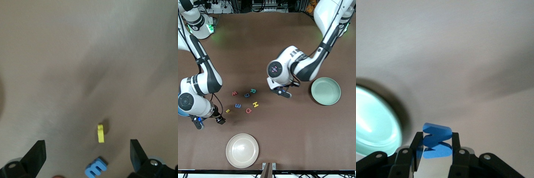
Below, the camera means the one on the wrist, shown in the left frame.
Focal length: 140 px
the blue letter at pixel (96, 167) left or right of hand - Right
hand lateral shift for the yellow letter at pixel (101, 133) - 1.7 cm to the right
